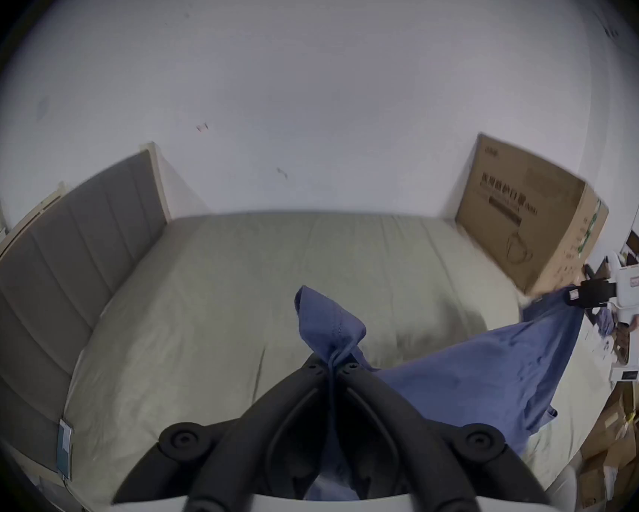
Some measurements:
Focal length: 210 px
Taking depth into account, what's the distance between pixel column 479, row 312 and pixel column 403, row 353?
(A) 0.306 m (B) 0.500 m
A
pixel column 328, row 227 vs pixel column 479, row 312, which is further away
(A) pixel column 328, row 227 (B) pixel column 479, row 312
A
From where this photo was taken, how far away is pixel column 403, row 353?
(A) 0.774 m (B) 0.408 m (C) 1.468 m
B
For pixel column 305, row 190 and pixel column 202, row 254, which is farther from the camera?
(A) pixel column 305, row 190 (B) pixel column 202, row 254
A
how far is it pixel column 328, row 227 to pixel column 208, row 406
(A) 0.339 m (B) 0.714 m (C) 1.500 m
B
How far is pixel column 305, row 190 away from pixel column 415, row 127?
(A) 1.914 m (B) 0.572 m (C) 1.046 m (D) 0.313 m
B
